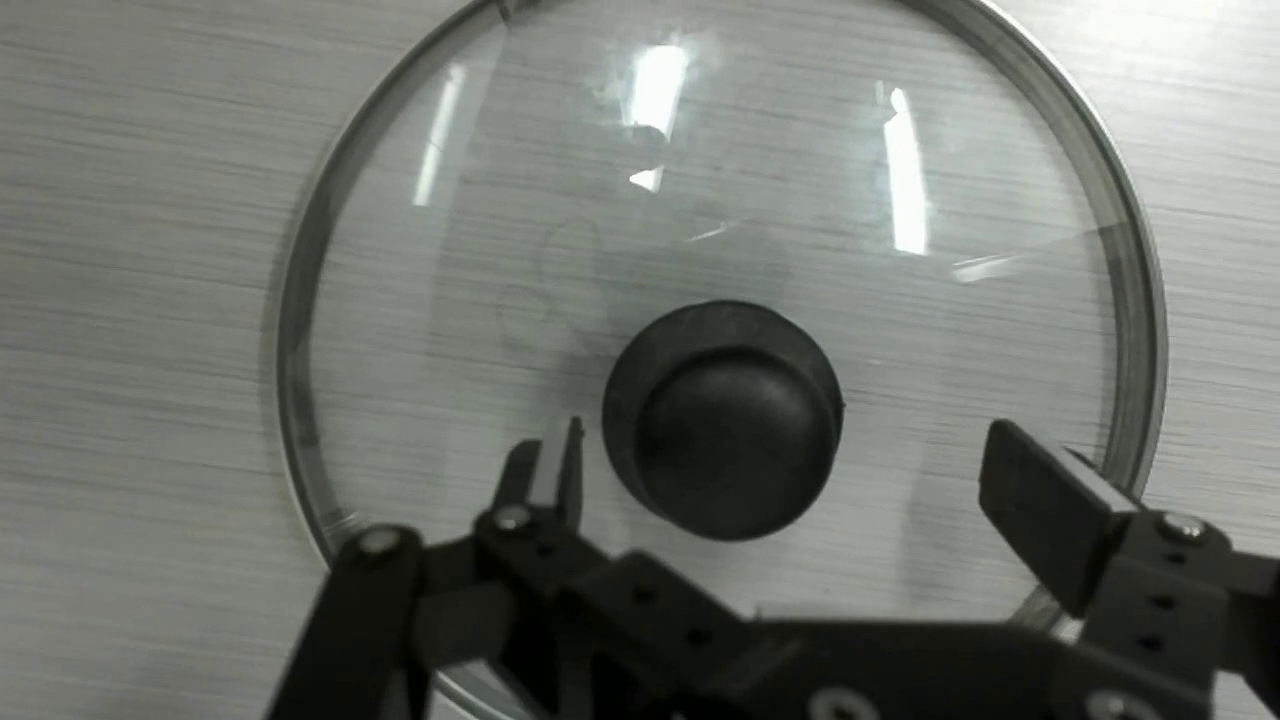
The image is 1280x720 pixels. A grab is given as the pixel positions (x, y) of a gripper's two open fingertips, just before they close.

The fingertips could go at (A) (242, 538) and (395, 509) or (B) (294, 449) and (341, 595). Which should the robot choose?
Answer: A

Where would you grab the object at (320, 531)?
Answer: [[265, 496], [339, 475]]

